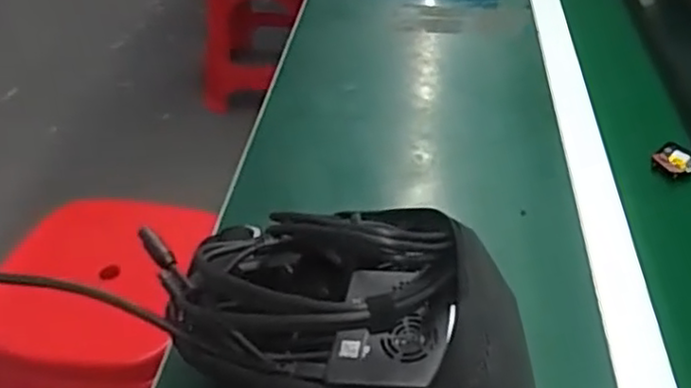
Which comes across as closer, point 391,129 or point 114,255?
point 391,129

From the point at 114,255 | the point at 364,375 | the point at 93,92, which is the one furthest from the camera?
the point at 93,92

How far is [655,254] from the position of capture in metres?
0.611

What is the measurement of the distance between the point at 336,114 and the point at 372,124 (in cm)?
4.0

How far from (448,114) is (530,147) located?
10.1 centimetres

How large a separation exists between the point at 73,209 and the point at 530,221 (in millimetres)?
660

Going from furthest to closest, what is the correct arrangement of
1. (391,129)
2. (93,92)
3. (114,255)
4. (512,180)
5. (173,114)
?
1. (93,92)
2. (173,114)
3. (114,255)
4. (391,129)
5. (512,180)

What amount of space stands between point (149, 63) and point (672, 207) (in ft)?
5.392

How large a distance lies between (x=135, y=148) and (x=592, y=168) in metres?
1.097

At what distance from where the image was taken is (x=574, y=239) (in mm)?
541

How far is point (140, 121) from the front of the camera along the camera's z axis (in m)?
1.748

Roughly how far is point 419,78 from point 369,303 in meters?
0.433

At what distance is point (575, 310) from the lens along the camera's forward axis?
19.94 inches

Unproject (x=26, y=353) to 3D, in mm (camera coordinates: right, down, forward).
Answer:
(-341, 170, 865)

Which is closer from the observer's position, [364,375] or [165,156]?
[364,375]

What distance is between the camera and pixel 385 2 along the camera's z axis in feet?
2.824

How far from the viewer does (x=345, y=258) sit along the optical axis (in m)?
0.422

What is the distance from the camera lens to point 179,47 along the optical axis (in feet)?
6.564

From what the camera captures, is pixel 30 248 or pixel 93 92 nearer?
pixel 30 248

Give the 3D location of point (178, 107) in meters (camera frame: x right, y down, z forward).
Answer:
(-0.394, -0.219, 1.755)

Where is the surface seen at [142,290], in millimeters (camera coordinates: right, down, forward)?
(-244, 115, 940)

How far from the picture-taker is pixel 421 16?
0.836 meters

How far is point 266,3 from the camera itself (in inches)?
72.76
